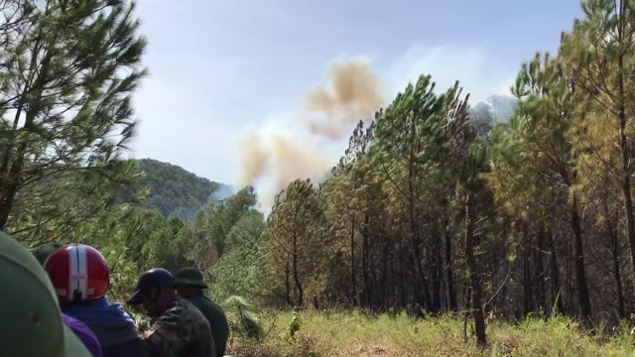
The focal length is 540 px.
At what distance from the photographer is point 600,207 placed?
16.9 metres

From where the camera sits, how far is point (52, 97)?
5715 mm

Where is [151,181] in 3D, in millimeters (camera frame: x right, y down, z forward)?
(-2890, 60, 9383)

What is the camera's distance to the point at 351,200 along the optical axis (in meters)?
25.4

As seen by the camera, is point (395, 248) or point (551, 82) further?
point (395, 248)

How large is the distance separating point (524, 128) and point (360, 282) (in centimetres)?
2270

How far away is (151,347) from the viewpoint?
2.67 metres

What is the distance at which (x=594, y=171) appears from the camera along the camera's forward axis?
11852 mm

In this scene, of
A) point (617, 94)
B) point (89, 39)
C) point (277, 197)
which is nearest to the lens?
point (89, 39)

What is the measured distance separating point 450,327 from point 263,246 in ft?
71.2

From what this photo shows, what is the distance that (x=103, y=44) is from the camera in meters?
6.45

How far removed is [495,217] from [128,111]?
59.9 feet

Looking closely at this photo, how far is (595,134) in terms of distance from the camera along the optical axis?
10148 mm

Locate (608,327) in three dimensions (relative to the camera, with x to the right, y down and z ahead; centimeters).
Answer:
(825, 423, 1529)

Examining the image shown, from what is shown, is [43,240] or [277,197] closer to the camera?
[43,240]

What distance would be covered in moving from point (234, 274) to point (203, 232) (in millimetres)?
22321

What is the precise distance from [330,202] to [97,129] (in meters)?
21.4

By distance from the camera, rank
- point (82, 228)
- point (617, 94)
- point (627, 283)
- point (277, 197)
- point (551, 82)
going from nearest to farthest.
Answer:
point (82, 228) → point (617, 94) → point (551, 82) → point (627, 283) → point (277, 197)

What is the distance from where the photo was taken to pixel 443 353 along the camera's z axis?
796cm

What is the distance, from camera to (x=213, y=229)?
168 feet

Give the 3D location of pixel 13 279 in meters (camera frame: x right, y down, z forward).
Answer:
(-0.38, 0.12, 0.67)

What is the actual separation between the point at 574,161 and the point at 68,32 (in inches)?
452

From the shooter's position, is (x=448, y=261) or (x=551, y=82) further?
(x=448, y=261)
